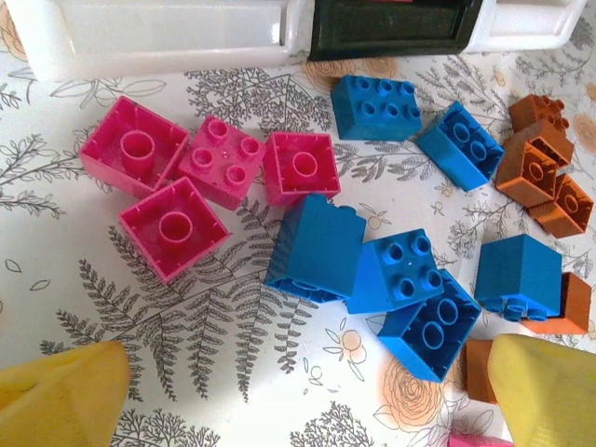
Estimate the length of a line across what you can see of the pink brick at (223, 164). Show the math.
Physical span: about 3.0 cm
Endpoints: (191, 146), (252, 180)
Span in the image = sqrt((252 - 191)^2 + (180 - 146)^2) = 70 px
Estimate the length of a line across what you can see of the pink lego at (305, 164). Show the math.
Physical span: about 3.5 cm
Endpoints: (264, 171), (334, 160)
Span in the image = sqrt((334 - 264)^2 + (171 - 160)^2) = 71 px
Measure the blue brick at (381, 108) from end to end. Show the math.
Physical span: about 5.1 cm
Endpoints: (333, 107), (419, 109)
Span in the image = sqrt((419 - 333)^2 + (109 - 107)^2) = 86 px
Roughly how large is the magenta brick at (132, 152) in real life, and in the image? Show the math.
Physical span: about 3.5 cm
Endpoints: (114, 186), (154, 113)
Span in the image = sqrt((154 - 114)^2 + (186 - 113)^2) = 83 px
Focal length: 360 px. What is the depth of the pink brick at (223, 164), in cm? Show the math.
Depth = focal length * physical span / span in the image = 360 * 3.0 / 70 = 15.4 cm
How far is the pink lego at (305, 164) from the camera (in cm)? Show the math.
Depth = focal length * physical span / span in the image = 360 * 3.5 / 71 = 17.7 cm
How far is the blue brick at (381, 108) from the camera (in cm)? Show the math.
Depth = focal length * physical span / span in the image = 360 * 5.1 / 86 = 21.3 cm
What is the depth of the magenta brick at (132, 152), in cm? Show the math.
Depth = focal length * physical span / span in the image = 360 * 3.5 / 83 = 15.2 cm
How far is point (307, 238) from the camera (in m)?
0.156
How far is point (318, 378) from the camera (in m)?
0.173
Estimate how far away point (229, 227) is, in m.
0.176
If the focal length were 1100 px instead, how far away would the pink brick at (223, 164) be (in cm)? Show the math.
Depth = focal length * physical span / span in the image = 1100 * 3.0 / 70 = 47.1 cm
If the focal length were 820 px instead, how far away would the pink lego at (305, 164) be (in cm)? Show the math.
Depth = focal length * physical span / span in the image = 820 * 3.5 / 71 = 40.4 cm
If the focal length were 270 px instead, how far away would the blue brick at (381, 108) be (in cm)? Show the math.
Depth = focal length * physical span / span in the image = 270 * 5.1 / 86 = 16.0 cm
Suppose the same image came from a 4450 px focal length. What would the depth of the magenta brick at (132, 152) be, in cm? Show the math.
Depth = focal length * physical span / span in the image = 4450 * 3.5 / 83 = 187.7 cm
